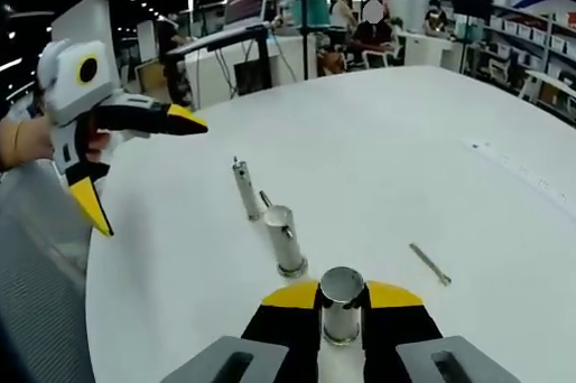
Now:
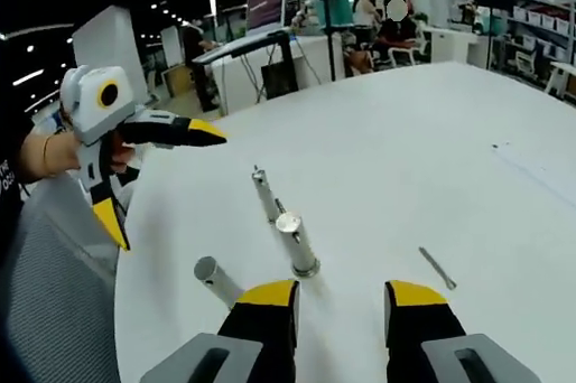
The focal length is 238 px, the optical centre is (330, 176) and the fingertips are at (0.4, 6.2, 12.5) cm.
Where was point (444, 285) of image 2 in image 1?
[436, 281]
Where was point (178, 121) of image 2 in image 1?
[157, 106]
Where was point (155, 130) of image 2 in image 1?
[132, 115]
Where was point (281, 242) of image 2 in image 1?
[266, 239]
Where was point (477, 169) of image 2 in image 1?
[460, 168]
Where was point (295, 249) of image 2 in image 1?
[282, 246]
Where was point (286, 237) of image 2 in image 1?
[273, 233]
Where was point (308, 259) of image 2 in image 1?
[295, 257]
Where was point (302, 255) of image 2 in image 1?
[288, 254]
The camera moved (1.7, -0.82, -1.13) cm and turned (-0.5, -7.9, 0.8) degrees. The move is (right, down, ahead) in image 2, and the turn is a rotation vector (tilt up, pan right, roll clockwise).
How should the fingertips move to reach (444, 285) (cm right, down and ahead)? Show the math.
Match in image 1: (436, 281)
Lens distortion: large, but it mostly cancels out here
Corrected for the turn = (436, 281) rotated by (0.5, 7.9, -0.8) degrees = (479, 285)
Parallax in x = 479 - 444 = 35 px
Pixels from centre = 479 - 330 = 149 px
Depth = (focal length * move right - pixels from centre * move ahead) / parallax = (238 * 1.7 - 149 * (-1.13)) / 35 = (404.6 - (-168.37)) / 35 = 572.97 / 35 = 16.4 cm
Right of the camera: about 9.3 cm
Down from the camera: about 8.9 cm
From the fingertips = (right, down, depth) - fingertips = (9.3, 8.9, 16.4) - (0.4, 6.2, 12.5) = (8.9, 2.7, 3.9) cm
Between the fingers? no
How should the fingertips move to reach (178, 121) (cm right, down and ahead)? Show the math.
Match in image 1: (157, 106)
Lens distortion: too large to triangulate
Estimated depth: about 22.2 cm
Right of the camera: about -17.0 cm
Down from the camera: about -6.2 cm
From the fingertips = (right, down, depth) - fingertips = (-17.0, -6.2, 22.2) - (0.4, 6.2, 12.5) = (-17.4, -12.4, 9.7) cm
Between the fingers? no
